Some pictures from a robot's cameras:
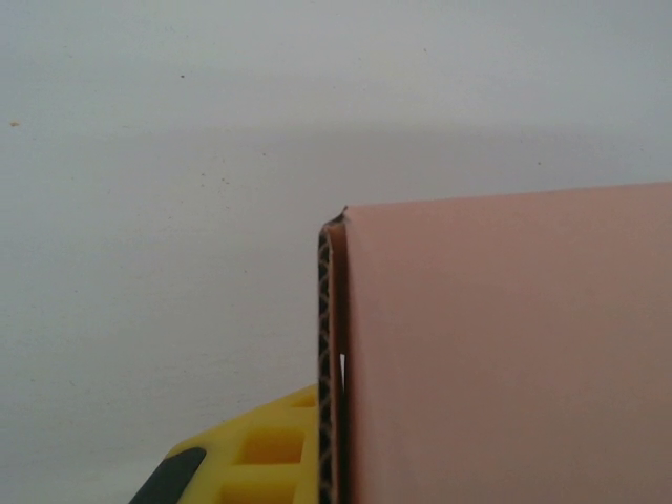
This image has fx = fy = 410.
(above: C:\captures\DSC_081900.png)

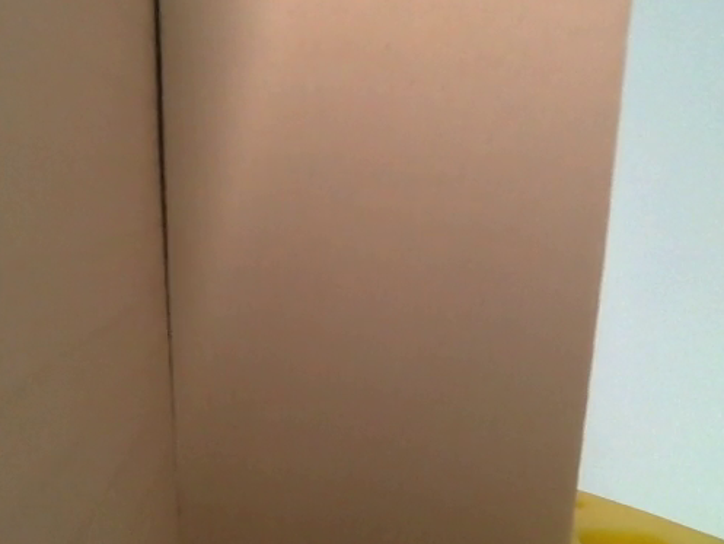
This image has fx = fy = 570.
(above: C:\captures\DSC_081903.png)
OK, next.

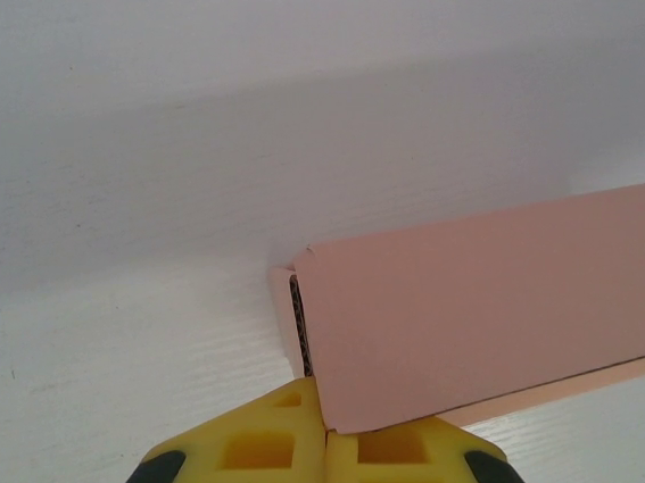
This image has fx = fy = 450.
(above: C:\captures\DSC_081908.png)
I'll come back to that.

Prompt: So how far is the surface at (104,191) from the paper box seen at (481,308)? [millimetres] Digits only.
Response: 156

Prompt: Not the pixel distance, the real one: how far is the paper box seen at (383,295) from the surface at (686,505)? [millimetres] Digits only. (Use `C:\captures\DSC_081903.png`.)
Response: 212

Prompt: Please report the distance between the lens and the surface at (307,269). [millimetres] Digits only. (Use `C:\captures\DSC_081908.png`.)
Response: 85

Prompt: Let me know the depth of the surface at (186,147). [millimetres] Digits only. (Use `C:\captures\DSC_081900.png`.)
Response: 209

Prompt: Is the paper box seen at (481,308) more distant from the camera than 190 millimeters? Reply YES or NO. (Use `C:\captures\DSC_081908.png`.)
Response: NO

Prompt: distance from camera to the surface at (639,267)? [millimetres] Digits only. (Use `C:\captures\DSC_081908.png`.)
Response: 93

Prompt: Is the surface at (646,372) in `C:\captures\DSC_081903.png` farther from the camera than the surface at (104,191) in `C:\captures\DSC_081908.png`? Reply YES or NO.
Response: YES

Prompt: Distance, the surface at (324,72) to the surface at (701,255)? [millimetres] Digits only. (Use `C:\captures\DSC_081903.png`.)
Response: 245

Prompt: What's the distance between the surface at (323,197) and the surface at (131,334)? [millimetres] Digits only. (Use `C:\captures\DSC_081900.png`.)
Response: 112

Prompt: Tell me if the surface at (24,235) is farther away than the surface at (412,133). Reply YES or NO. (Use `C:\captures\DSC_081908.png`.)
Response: NO

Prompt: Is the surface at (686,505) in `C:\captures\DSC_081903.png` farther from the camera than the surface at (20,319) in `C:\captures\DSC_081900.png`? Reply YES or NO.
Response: YES

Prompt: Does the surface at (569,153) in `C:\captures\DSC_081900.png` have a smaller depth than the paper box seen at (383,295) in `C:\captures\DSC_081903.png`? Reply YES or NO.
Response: NO

